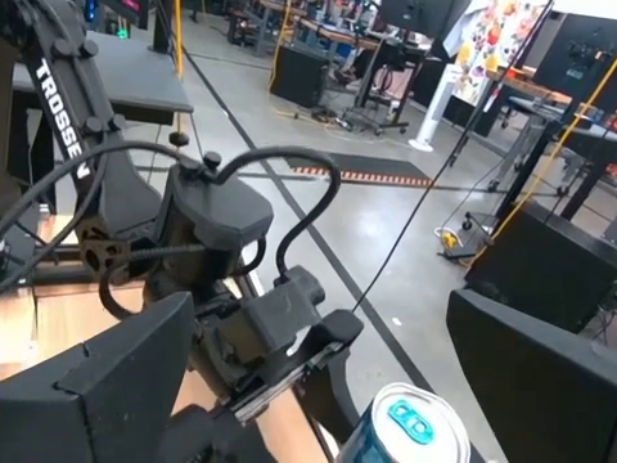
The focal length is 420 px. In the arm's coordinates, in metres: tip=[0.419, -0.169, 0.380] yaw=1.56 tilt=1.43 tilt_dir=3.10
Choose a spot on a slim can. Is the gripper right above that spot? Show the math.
Slim can: pixel (410, 431)
Going straight down, the gripper lands: below the picture
Gap right in the picture ≈ 0.079 m
Gap up in the picture ≈ 0.048 m
Picture right, in the arm's axes = (cos(yaw), sin(yaw)) = (cos(1.56), sin(1.56)) = (0.011, 1.000)
Picture up, in the arm's axes = (-sin(yaw), cos(yaw)) = (-1.000, 0.011)
Move = gap right × picture right + gap up × picture up = 0.079 × (0.011, 1.000) + 0.048 × (-1.000, 0.011) = (-0.047, 0.080) m
Goal = tip + move = (0.419, -0.169) + (-0.047, 0.080) = (0.372, -0.089) m
Length of the move = √((-0.047)² + 0.080²) = 0.093 m
Lined up (within 0.02 m)? 0.093 ≥ 0.02, so no
